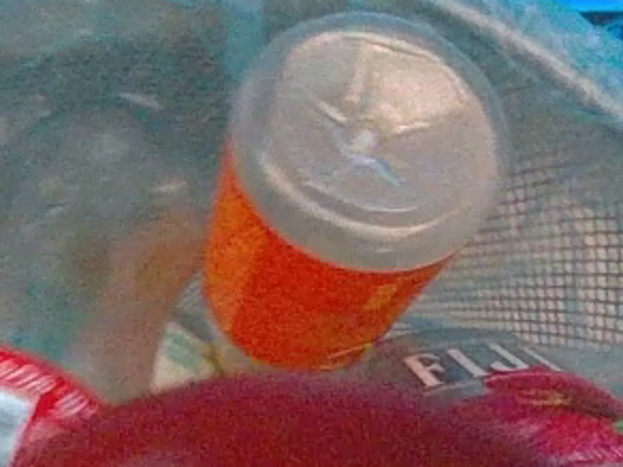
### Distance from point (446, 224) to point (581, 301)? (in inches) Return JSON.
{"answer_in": 1.6}

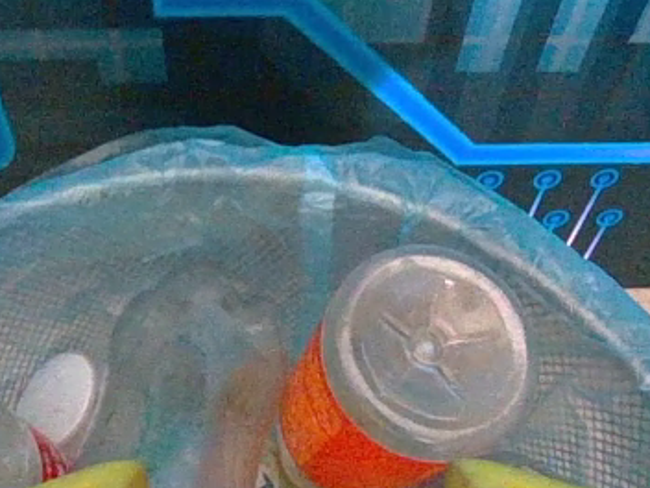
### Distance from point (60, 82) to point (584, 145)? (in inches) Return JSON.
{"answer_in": 11.7}

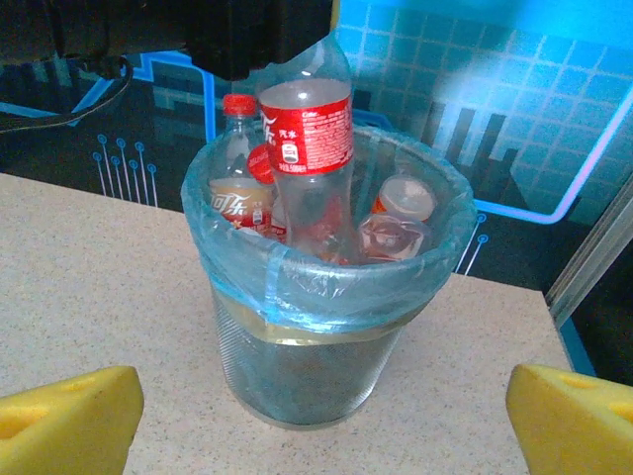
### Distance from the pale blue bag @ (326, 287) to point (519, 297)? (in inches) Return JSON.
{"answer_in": 22.1}

